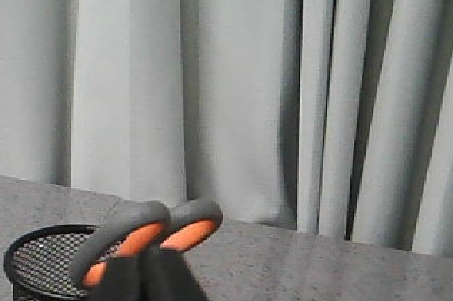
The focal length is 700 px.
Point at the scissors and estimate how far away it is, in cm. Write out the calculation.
Pixel: (143, 224)
Opposite edges: (73, 257), (216, 202)
Size in the image = √((216 − 73)² + (257 − 202)²) = 153 px
Physical size ≈ 7.9 cm
Distance from the camera = focal length × physical size / size in the image = 700 × 7.9 / 153 = 36.1 cm
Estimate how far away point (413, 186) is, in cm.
72.3
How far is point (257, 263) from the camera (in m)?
0.632
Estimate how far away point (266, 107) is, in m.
0.722
